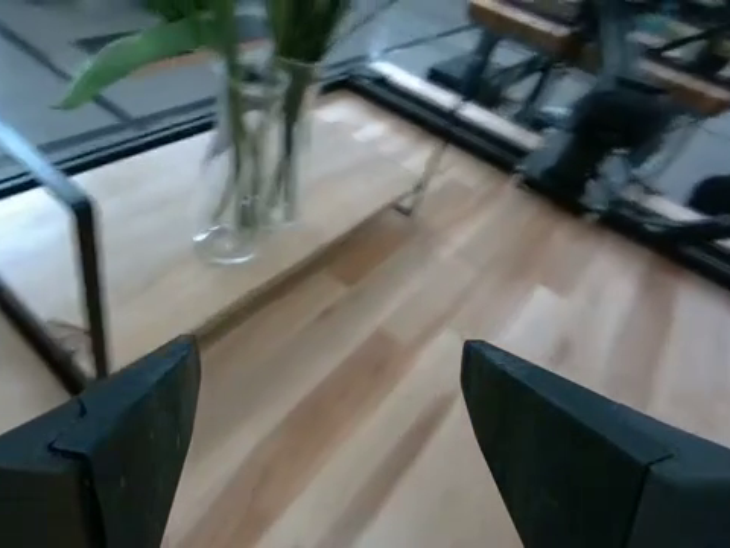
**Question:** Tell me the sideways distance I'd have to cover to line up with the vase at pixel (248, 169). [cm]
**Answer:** Just about 4.4 centimetres left.

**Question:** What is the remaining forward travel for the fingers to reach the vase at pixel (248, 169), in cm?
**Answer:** 26.6 centimetres in the pointing direction.

